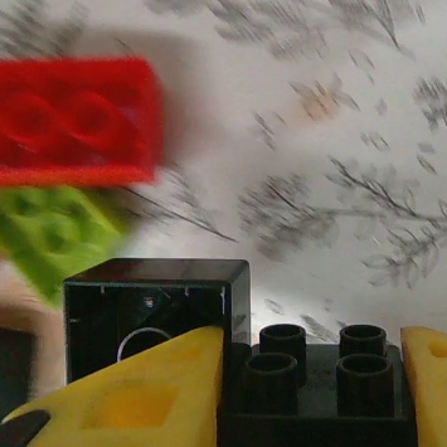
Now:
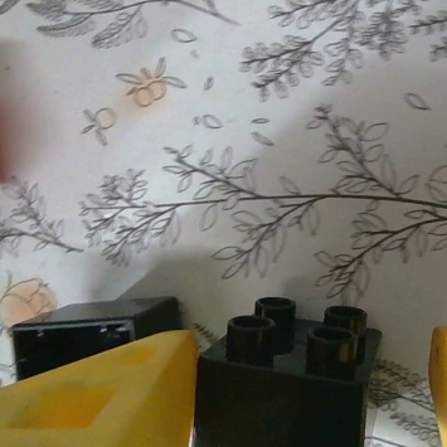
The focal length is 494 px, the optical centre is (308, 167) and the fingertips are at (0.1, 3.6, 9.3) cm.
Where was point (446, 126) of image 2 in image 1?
out of view
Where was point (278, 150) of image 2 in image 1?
[440, 177]
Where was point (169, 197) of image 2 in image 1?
[329, 204]
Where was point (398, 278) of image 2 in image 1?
out of view
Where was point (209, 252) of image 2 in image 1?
[362, 259]
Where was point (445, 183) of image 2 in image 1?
out of view
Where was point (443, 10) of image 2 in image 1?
out of view
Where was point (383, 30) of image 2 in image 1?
out of view
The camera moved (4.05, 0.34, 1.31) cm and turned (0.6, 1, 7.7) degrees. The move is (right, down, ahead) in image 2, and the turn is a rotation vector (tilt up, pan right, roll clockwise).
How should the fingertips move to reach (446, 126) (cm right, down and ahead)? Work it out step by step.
Same point in image 1: out of view, so can't triangulate
Depth ≈ 11.1 cm
Right of the camera = (x - centre x) * depth / focal length = (446 - 308) * 11.1 / 494 = 3.1 cm
Down from the camera = (y - centre y) * depth / focal length = (126 - 167) * 11.1 / 494 = -0.9 cm
From the fingertips = (right, down, depth) - fingertips = (3.1, -0.9, 11.1) - (0.1, 3.6, 9.3) = (3.0, -4.5, 1.8) cm
Between the fingers? no
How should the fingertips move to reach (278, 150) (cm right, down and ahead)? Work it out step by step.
Same point in image 1: (440, 177)
Lens distortion: small
With the camera's turn undone = (440, 177) rotated by (-0.6, -1, -7.7) degrees = (431, 165)
Disparity in x = 431 - 278 = 153 px
Pixels from centre = 431 - 308 = 123 px
Depth = (focal length * move right - pixels from centre * move ahead) / disparity = (494 * 4.05 - 123 * 1.31) / 153 = (2000.7 - 161.13) / 153 = 1839.57 / 153 = 12.0 cm
Right of the camera = (x - centre x) * depth / focal length = (278 - 308) * 12.0 / 494 = -0.7 cm
Down from the camera = (y - centre y) * depth / focal length = (150 - 167) * 12.0 / 494 = -0.4 cm
From the fingertips = (right, down, depth) - fingertips = (-0.7, -0.4, 12.0) - (0.1, 3.6, 9.3) = (-0.8, -4.0, 2.7) cm
Between the fingers? no
